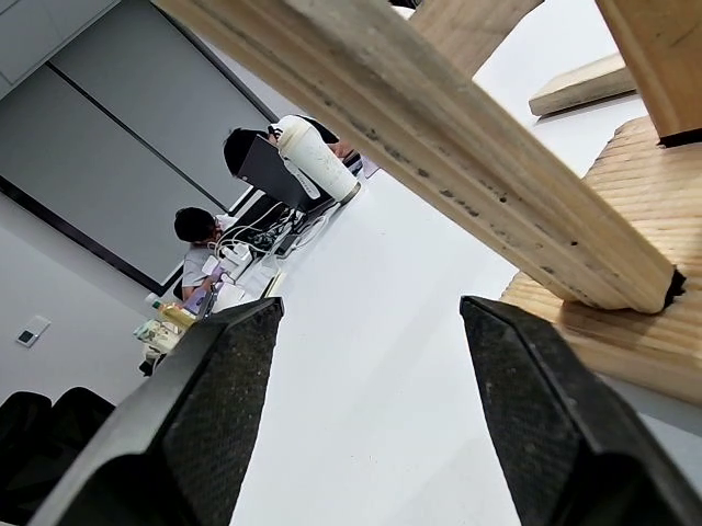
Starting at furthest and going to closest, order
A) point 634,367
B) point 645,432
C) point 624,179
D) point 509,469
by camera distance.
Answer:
1. point 624,179
2. point 634,367
3. point 509,469
4. point 645,432

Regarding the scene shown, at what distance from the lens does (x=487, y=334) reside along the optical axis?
0.082 meters

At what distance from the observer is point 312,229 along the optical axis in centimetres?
79.8

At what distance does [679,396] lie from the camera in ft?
0.360

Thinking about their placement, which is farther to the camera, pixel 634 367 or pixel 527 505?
pixel 634 367

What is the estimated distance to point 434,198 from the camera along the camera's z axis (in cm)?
10.5

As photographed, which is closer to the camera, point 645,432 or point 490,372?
point 645,432

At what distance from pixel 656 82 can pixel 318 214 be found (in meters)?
0.749

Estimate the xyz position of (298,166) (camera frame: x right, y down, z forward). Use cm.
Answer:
(-12.8, -24.9, 70.4)

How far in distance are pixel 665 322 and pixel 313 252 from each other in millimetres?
585

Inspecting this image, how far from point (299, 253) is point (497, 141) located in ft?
2.193

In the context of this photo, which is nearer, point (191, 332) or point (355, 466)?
point (191, 332)

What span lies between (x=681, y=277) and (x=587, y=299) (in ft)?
0.093

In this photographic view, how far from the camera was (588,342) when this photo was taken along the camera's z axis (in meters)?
0.125

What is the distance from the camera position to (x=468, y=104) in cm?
8.1

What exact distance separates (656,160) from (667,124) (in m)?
0.017

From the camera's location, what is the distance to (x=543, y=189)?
92mm

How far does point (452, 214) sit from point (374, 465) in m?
0.150

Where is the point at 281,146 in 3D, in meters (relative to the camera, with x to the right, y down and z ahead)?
(-0.160, -0.281, 0.682)

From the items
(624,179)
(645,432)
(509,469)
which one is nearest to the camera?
(645,432)

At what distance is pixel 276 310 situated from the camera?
0.098m

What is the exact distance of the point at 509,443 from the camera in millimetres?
71

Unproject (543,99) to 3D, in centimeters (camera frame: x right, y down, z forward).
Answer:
(17.5, -17.5, 31.7)
